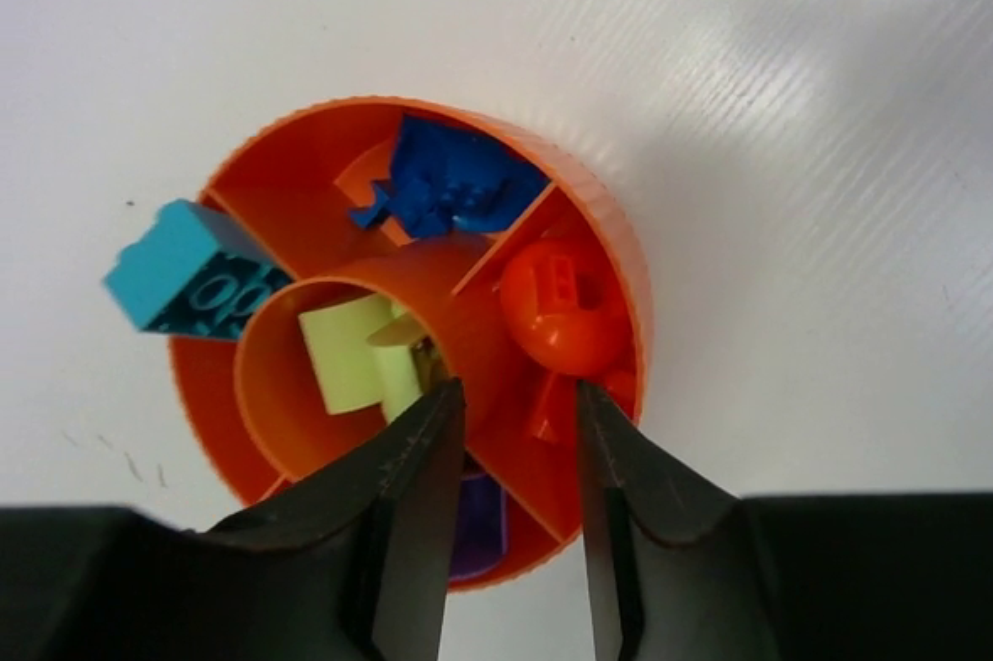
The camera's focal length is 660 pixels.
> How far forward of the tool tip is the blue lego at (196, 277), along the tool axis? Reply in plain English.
Something like 37 millimeters.
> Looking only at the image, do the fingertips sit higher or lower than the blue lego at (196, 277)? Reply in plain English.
The fingertips are lower in the image.
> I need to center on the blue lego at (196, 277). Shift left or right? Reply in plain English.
My answer: left.
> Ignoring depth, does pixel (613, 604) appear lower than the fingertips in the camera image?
Yes.
